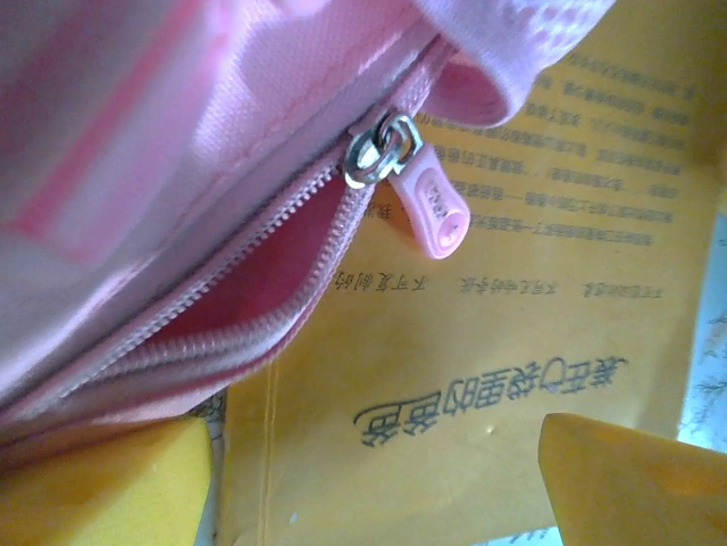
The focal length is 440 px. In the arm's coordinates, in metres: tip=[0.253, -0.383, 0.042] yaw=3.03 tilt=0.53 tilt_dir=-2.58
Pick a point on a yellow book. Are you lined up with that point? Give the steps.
Yellow book: at (454, 375)
Spot straight below the gripper: (341, 400)
Offset right in the image ~ 0.034 m
Offset up in the image ~ 0.001 m
Image right, in the arm's axes = (cos(yaw), sin(yaw)) = (cos(3.03), sin(3.03)) = (-0.994, 0.111)
Image up, in the arm's axes = (-sin(yaw), cos(yaw)) = (-0.111, -0.994)
Move = offset right * image right + offset up * image up = 0.034 * (-0.994, 0.111) + 0.001 * (-0.111, -0.994) = (-0.034, 0.003) m
Goal = tip + move = (0.253, -0.383) + (-0.034, 0.003) = (0.219, -0.380) m
Length of the move = sqrt((-0.034)**2 + 0.003**2) = 0.034 m
Lined up (within 0.02 m)? 0.034 >= 0.02, so no
